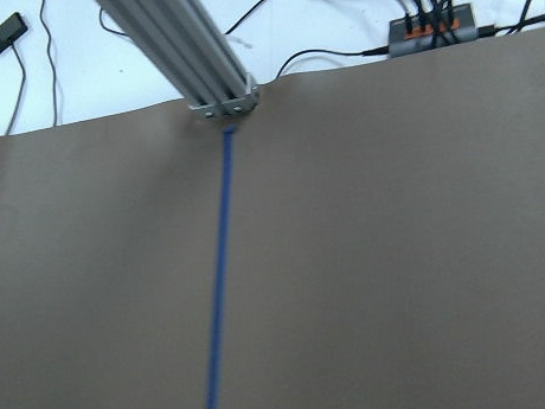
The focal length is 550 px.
* **depth at the spot at [410, 38]:** 0.597 meters.
* **depth at the spot at [322, 84]:** 0.548 meters.
* **depth at the spot at [250, 135]:** 0.557 meters.
* **depth at the spot at [286, 302]:** 0.491 meters.
* **depth at the spot at [504, 305]:** 0.433 meters.
* **depth at the spot at [296, 39]:** 0.699 meters.
